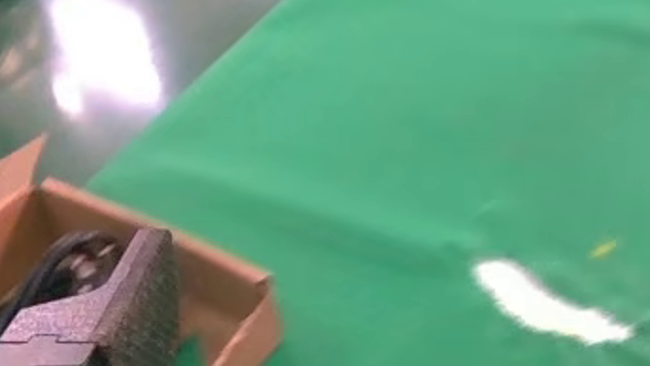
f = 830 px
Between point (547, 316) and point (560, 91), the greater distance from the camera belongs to point (560, 91).
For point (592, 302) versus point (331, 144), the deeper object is point (331, 144).
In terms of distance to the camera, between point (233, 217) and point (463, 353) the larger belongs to point (233, 217).
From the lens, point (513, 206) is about 54.8 cm away.
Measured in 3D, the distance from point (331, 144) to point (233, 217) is 9.5 cm.
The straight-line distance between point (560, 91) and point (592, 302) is 20.4 cm.
